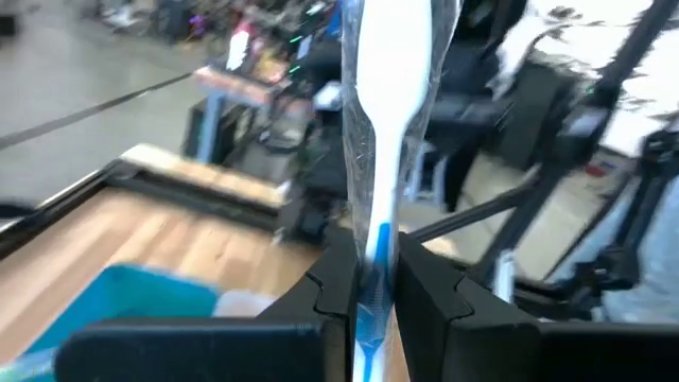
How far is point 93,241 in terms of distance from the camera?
1.571 feet

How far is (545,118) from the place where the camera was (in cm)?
21.2

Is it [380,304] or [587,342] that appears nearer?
[587,342]

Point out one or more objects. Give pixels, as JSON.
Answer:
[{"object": "clear wrapper", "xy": [384, 118]}]

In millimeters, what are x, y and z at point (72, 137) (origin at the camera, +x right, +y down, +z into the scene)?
(-1795, -375, 2269)

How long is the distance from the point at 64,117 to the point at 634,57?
3121 mm

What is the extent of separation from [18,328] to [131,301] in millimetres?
99

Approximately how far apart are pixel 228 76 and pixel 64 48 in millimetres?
3411

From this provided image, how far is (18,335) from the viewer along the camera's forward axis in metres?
0.343

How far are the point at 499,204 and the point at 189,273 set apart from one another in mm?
530

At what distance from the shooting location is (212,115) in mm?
1598

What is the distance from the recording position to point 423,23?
0.078 meters

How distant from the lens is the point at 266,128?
2826 millimetres

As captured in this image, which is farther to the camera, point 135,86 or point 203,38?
point 203,38

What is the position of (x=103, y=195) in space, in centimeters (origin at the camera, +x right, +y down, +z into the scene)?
(-39.8, 0.4, 56.9)

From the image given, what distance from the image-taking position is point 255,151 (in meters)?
2.710

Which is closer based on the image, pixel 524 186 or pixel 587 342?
pixel 587 342

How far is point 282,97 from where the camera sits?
1.583 metres
